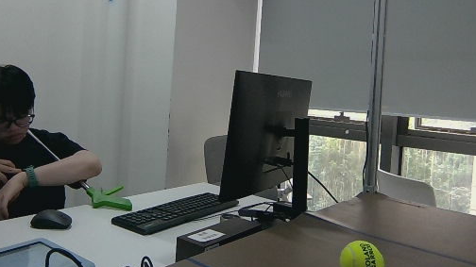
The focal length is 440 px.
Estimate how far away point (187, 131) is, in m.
2.595
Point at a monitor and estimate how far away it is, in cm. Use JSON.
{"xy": [260, 159], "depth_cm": 117.3}
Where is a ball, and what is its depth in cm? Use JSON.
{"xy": [361, 258], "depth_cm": 69.3}
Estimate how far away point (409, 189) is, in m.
1.973
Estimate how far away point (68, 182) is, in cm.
144.2
